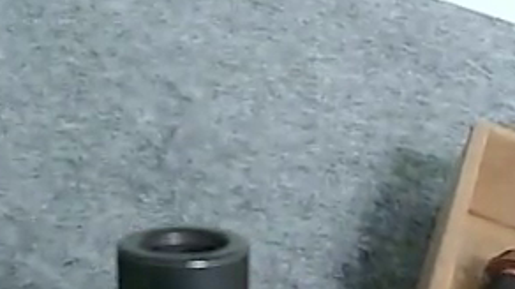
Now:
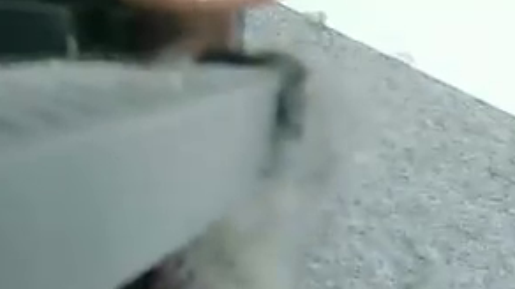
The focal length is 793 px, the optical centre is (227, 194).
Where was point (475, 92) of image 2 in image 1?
out of view
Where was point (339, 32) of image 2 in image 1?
out of view
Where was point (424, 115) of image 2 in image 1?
out of view
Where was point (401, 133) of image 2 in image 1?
out of view
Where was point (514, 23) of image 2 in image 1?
out of view
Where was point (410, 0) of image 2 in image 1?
out of view
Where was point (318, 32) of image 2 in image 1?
out of view
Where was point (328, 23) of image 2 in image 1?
out of view
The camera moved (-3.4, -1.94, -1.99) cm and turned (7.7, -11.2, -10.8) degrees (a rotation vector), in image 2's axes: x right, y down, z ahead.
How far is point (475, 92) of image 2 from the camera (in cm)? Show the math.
In image 1: out of view, so can't triangulate
Depth ≈ 47.0 cm
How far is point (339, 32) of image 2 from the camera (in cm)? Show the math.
In image 1: out of view, so can't triangulate
Depth ≈ 50.1 cm
